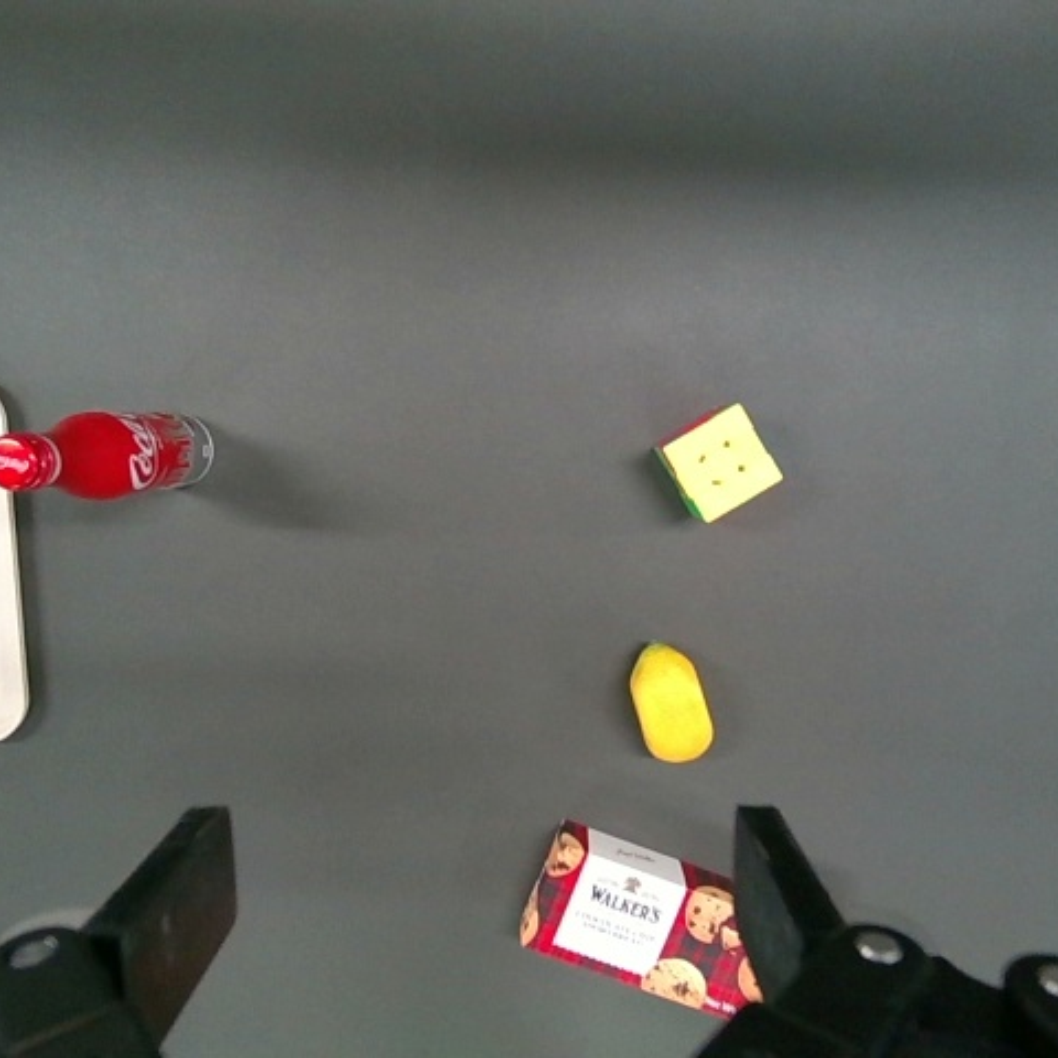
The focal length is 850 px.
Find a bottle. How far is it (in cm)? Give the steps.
Position in the image: (100, 452)
Endpoints: (99, 411), (99, 499)
Size in the image = 499 − 411 = 88 px
True size ≈ 4.9 cm
Distance = focal length × true size / size in the image = 850 × 4.9 / 88 = 47.3 cm
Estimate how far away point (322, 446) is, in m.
0.587
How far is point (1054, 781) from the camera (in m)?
0.615
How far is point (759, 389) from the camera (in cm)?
58.0
